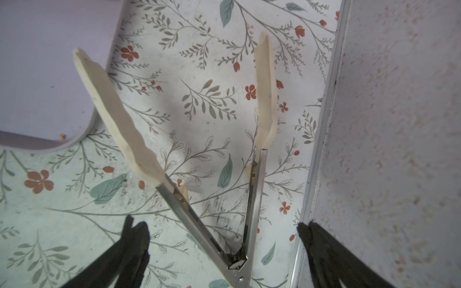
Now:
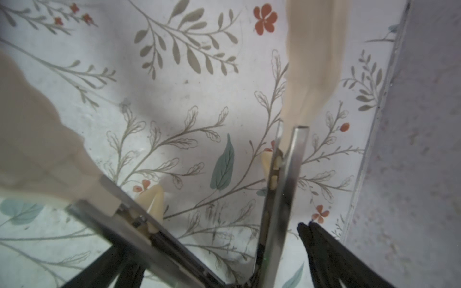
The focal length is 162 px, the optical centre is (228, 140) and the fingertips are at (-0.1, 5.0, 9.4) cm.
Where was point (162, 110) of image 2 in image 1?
[193, 137]
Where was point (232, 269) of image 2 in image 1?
[228, 244]
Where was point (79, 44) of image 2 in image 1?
[152, 100]
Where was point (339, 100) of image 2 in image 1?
[292, 137]
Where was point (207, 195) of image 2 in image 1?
[215, 191]
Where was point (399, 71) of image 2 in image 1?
[333, 120]
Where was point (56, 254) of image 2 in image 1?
[117, 226]
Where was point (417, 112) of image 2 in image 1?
[342, 146]
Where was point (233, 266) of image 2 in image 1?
[229, 242]
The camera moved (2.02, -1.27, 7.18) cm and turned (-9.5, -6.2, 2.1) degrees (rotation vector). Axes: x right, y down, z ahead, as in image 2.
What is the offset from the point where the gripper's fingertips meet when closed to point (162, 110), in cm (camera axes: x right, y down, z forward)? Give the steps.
In image 1: (193, 137)
Lens distortion: small
Corrected for the turn = (193, 137) rotated by (9.5, 6.2, -2.1) degrees = (210, 111)
Parallax in x = 210 - 162 = 48 px
Pixels from centre = 210 - 228 = -18 px
Depth = (focal length * move right - pixels from centre * move ahead) / parallax = (162 * 2.02 - (-18) * 7.18) / 48 = (327.24 - (-129.24)) / 48 = 456.48 / 48 = 9.5 cm
Right of the camera = (x - centre x) * depth / focal length = (162 - 228) * 9.5 / 162 = -3.9 cm
Down from the camera = (y - centre y) * depth / focal length = (110 - 140) * 9.5 / 162 = -1.8 cm
Offset = (right, down, depth) - fingertips = (-3.9, -1.8, 9.5) - (-0.1, 5.0, 9.4) = (-3.8, -6.8, 0.1) cm
Would closing now pinch that exact spot? no
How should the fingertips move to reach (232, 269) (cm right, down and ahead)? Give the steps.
In image 1: (228, 244)
Lens distortion: small
Corrected for the turn = (228, 244) rotated by (9.5, 6.2, -2.1) degrees = (248, 210)
Parallax in y = 210 - 269 = -59 px
Pixels from centre = 210 - 140 = 70 px
Depth = (focal length * move down - pixels from centre * move ahead) / parallax = (162 * (-1.27) - 70 * 7.18) / (-59) = (-205.74 - 502.6) / (-59) = -708.34 / (-59) = 12.0 cm
Right of the camera ≈ 0.3 cm
Down from the camera ≈ 9.0 cm
Offset = (right, down, depth) - fingertips = (0.3, 9.0, 12.0) - (-0.1, 5.0, 9.4) = (0.4, 4.0, 2.6) cm
Would closing now pinch that exact spot? no
